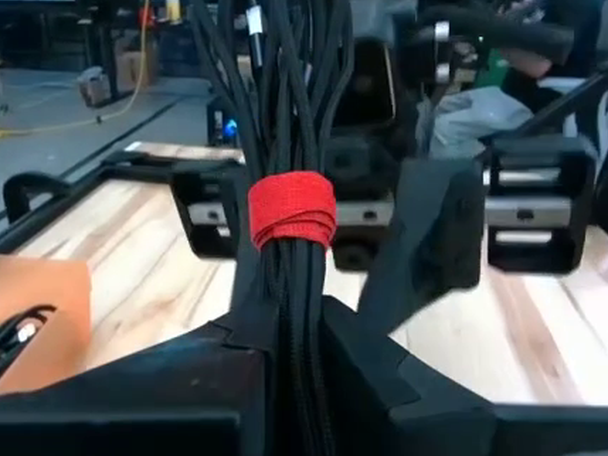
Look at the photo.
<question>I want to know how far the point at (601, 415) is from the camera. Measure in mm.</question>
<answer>38 mm</answer>
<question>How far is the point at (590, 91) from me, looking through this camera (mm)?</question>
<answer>607 mm</answer>
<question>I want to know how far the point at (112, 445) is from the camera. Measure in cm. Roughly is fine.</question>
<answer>3 cm</answer>
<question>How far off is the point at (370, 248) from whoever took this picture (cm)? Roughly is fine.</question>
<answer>24 cm</answer>
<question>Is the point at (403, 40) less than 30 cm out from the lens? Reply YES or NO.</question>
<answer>YES</answer>
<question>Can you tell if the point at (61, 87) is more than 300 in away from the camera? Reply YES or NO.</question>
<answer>NO</answer>
